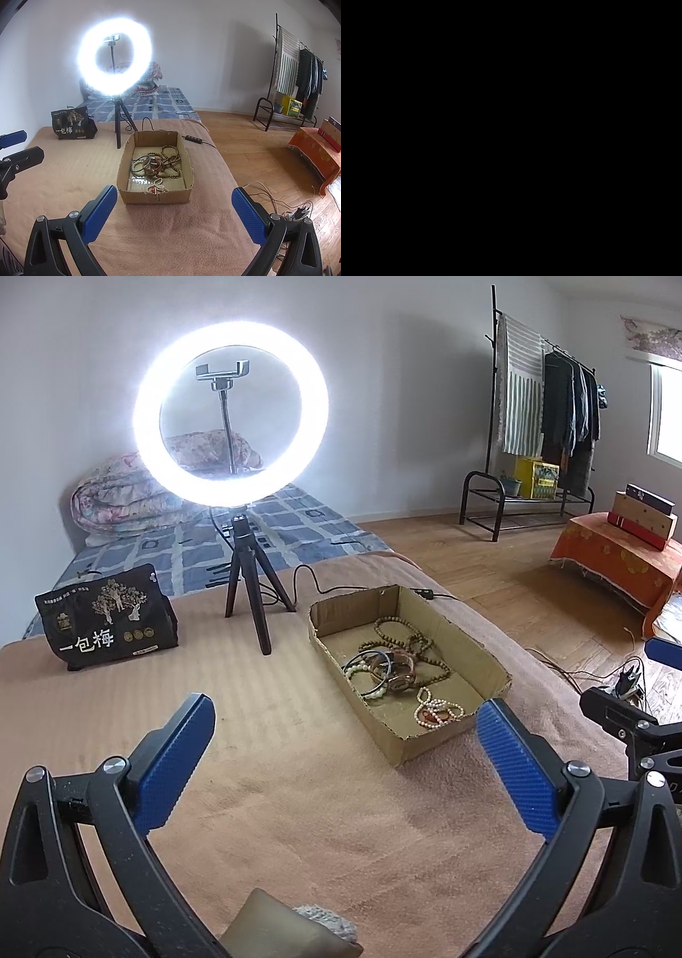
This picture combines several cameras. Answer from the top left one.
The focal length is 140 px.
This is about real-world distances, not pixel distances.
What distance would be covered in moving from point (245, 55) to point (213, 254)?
2171mm

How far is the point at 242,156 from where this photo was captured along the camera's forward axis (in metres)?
0.996

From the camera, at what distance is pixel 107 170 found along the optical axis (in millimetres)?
389

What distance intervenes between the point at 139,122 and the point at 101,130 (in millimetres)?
190

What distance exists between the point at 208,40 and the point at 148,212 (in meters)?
1.900

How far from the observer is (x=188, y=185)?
0.320 meters

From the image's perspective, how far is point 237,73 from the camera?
64.62 inches

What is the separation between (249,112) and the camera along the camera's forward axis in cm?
192.0

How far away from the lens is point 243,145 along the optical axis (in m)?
1.130

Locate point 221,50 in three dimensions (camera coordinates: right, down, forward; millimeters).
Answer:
(669, -1169, 1482)

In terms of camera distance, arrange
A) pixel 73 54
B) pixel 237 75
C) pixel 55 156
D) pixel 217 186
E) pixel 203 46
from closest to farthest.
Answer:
pixel 217 186 < pixel 55 156 < pixel 73 54 < pixel 203 46 < pixel 237 75

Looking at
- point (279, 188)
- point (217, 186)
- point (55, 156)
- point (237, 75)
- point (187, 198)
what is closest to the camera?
point (187, 198)

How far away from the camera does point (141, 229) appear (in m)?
0.239

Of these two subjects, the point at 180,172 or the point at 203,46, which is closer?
the point at 180,172

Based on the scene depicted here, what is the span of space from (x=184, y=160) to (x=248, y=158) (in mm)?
830

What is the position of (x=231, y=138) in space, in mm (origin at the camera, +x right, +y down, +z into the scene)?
(571, 6, 1219)

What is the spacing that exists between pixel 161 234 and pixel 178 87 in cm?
168.6

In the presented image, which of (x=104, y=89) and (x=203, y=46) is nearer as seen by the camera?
(x=104, y=89)

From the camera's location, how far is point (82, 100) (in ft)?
3.681

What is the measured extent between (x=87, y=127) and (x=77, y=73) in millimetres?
913

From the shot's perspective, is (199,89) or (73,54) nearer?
(73,54)

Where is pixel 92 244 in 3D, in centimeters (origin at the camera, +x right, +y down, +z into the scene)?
(-16.5, 22.0, 18.8)

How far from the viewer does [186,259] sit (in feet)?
0.607
